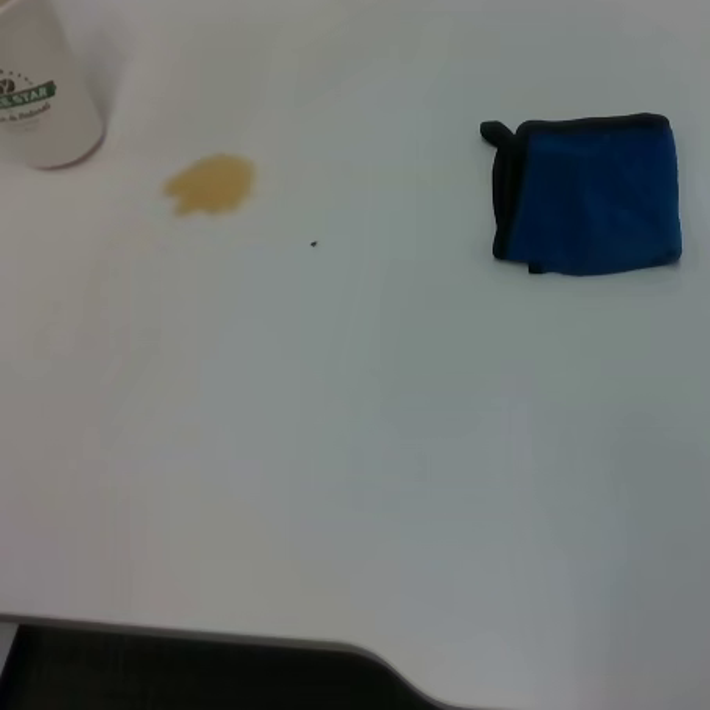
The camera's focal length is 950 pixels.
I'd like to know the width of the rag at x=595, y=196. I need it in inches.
4.5in

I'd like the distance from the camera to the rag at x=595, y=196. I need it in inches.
23.1in

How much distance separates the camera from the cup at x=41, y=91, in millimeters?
559mm

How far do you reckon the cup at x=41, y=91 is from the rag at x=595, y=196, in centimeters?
33.2cm

